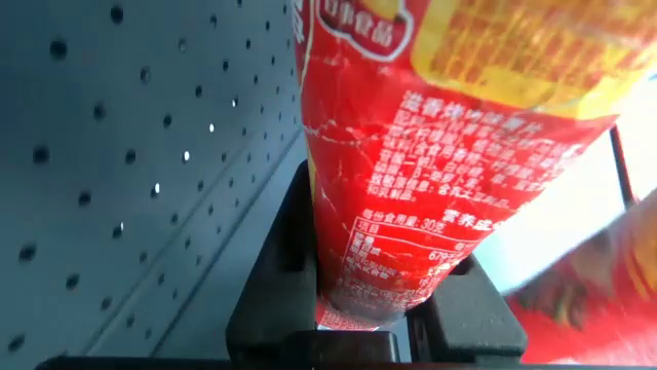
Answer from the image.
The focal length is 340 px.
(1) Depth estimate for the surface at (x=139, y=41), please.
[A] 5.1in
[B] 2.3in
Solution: [A] 5.1in
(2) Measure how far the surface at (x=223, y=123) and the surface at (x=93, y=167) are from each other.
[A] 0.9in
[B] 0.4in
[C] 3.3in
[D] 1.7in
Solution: [C] 3.3in
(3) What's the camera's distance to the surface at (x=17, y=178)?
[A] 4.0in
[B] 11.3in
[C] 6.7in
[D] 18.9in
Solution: [A] 4.0in
